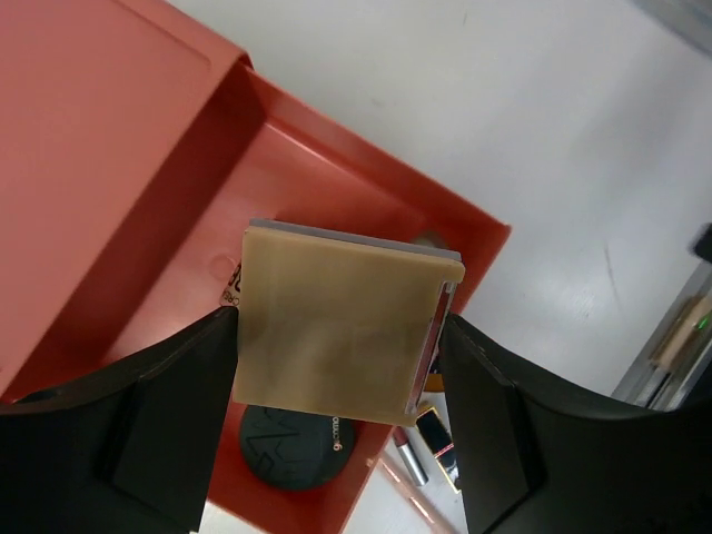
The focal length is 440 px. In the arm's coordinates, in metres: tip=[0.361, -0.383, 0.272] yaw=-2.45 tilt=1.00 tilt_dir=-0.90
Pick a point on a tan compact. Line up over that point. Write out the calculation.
Tan compact: pixel (334, 292)
Where the gripper would land: (338, 319)
Gap right in the picture ~ -0.001 m
Gap up in the picture ~ 0.008 m
Picture right, in the arm's axes = (cos(yaw), sin(yaw)) = (cos(-2.45), sin(-2.45)) = (-0.770, -0.638)
Picture up, in the arm's axes = (-sin(yaw), cos(yaw)) = (0.638, -0.770)
Move = gap right * picture right + gap up * picture up = -0.001 * (-0.770, -0.638) + 0.008 * (0.638, -0.770) = (0.006, -0.006) m
Target = tip + move = (0.361, -0.383) + (0.006, -0.006) = (0.367, -0.389) m
Distance to move = sqrt(0.006**2 + (-0.006)**2) = 0.008 m
Already lined up (within 0.02 m)? 0.008 < 0.02, so yes
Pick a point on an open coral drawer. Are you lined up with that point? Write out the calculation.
Open coral drawer: pixel (168, 234)
Where the gripper would land: (338, 319)
Gap right in the picture ~ -0.096 m
Gap up in the picture ~ 0.047 m
Picture right, in the arm's axes = (cos(yaw), sin(yaw)) = (cos(-2.45), sin(-2.45)) = (-0.770, -0.638)
Picture up, in the arm's axes = (-sin(yaw), cos(yaw)) = (0.638, -0.770)
Move = gap right * picture right + gap up * picture up = -0.096 * (-0.770, -0.638) + 0.047 * (0.638, -0.770) = (0.104, 0.025) m
Target = tip + move = (0.361, -0.383) + (0.104, 0.025) = (0.465, -0.358) m
Distance to move = sqrt(0.104**2 + 0.025**2) = 0.107 m
Lined up (within 0.02 m)? 0.107 >= 0.02, so no
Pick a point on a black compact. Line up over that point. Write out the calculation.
Black compact: pixel (295, 447)
Where the gripper would land: (338, 319)
Gap right in the picture ~ -0.024 m
Gap up in the picture ~ -0.068 m
Picture right, in the arm's axes = (cos(yaw), sin(yaw)) = (cos(-2.45), sin(-2.45)) = (-0.770, -0.638)
Picture up, in the arm's axes = (-sin(yaw), cos(yaw)) = (0.638, -0.770)
Move = gap right * picture right + gap up * picture up = -0.024 * (-0.770, -0.638) + (-0.068) * (0.638, -0.770) = (-0.025, 0.068) m
Target = tip + move = (0.361, -0.383) + (-0.025, 0.068) = (0.336, -0.315) m
Distance to move = sqrt((-0.025)**2 + 0.068**2) = 0.072 m
Already lined up (within 0.02 m)? 0.072 >= 0.02, so no
